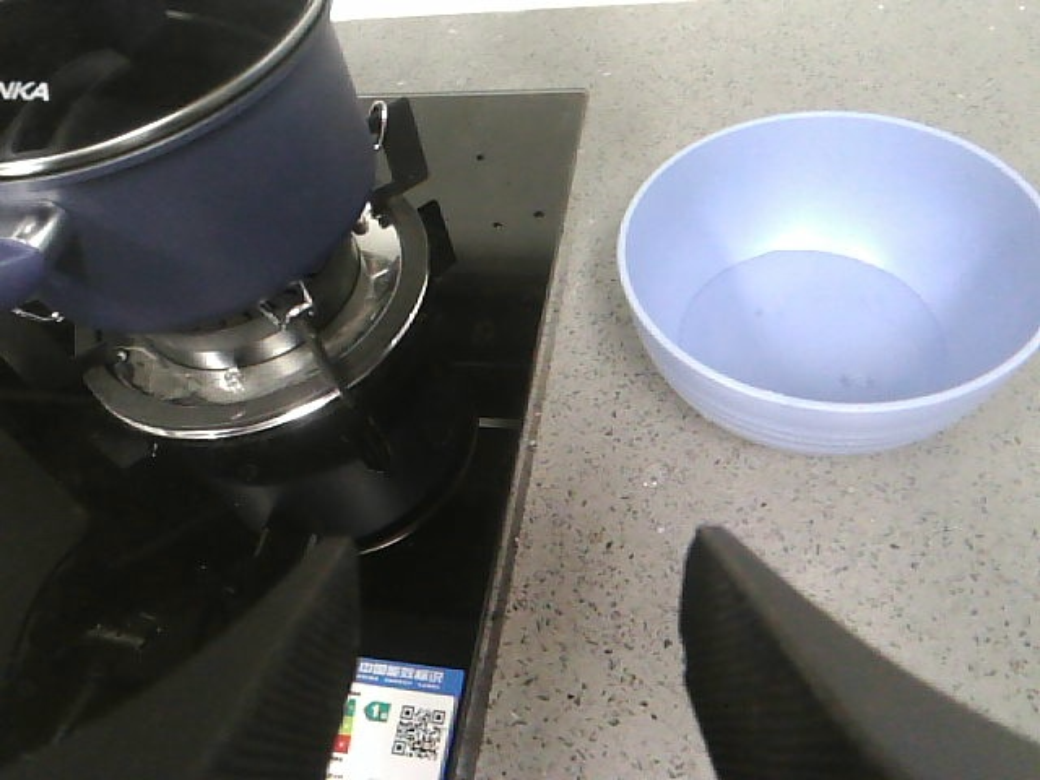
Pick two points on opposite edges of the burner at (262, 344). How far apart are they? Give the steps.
Actual size ≈ 15.8 cm
Endpoints: (111, 411), (428, 272)
Apparent size = √((428 − 111)² + (411 − 272)²) = 346 px
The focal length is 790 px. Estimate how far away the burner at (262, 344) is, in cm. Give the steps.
Depth = focal length × actual size / apparent size = 790 × 15.8 / 346 = 36.1 cm
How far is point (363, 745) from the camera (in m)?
0.266
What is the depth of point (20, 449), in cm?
36.8
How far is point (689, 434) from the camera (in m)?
0.329
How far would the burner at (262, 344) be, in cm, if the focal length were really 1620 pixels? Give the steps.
Depth = focal length × actual size / apparent size = 1620 × 15.8 / 346 = 74.0 cm
